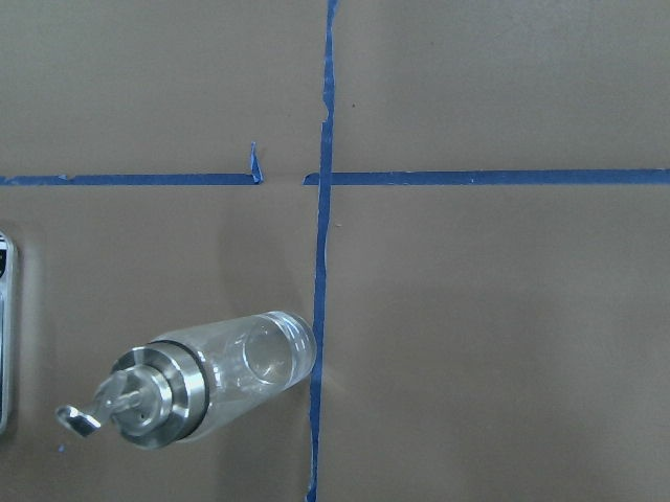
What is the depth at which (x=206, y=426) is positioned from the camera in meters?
0.257

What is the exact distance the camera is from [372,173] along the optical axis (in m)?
0.377

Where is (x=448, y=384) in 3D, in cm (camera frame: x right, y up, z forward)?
(8.3, -10.0, 35.8)

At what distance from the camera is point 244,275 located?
41.1cm

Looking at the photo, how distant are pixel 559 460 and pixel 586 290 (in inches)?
4.72

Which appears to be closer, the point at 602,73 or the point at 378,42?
the point at 602,73

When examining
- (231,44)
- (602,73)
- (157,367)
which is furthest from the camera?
(231,44)

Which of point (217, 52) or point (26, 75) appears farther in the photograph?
point (26, 75)

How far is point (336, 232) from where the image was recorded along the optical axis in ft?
1.266

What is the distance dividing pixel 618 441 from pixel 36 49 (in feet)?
2.012

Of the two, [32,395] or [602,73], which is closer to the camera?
[602,73]

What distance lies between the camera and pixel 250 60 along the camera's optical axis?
411mm

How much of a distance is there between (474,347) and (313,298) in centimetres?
12.9

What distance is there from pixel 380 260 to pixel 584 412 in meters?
0.176

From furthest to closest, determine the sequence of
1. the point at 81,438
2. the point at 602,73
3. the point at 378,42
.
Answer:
1. the point at 81,438
2. the point at 378,42
3. the point at 602,73

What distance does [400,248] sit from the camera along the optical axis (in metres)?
0.370

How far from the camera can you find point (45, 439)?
47.7cm

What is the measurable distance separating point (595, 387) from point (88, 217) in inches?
17.76

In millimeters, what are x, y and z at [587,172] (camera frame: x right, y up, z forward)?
(172, 53, 330)

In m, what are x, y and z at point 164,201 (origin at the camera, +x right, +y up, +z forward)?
(-0.154, 0.043, 0.436)

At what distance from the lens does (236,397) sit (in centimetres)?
27.7

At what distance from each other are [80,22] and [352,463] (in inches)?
18.76

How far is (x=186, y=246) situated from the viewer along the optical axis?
429mm
